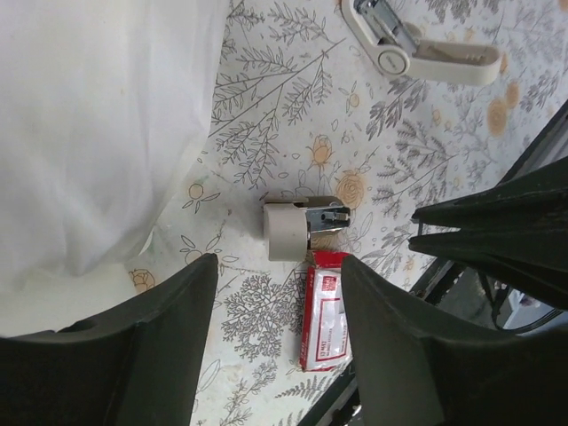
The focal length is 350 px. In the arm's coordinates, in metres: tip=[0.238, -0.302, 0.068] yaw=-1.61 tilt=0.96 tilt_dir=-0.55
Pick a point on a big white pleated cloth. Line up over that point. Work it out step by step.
Big white pleated cloth: at (107, 80)
Where the gripper would land: (220, 243)
Gap right in the image ≈ -0.060 m
Gap up in the image ≈ 0.072 m
Image right, in the arm's axes = (cos(yaw), sin(yaw)) = (cos(-1.61), sin(-1.61)) = (-0.039, -0.999)
Image up, in the arm's axes = (-sin(yaw), cos(yaw)) = (0.999, -0.039)
Move = gap right × image right + gap up × image up = -0.060 × (-0.039, -0.999) + 0.072 × (0.999, -0.039) = (0.074, 0.057) m
Goal = tip + move = (0.238, -0.302) + (0.074, 0.057) = (0.312, -0.245) m
Length of the move = √(0.074² + 0.057²) = 0.093 m
Lined up before the move (within 0.02 m)? 0.093 ≥ 0.02, so no
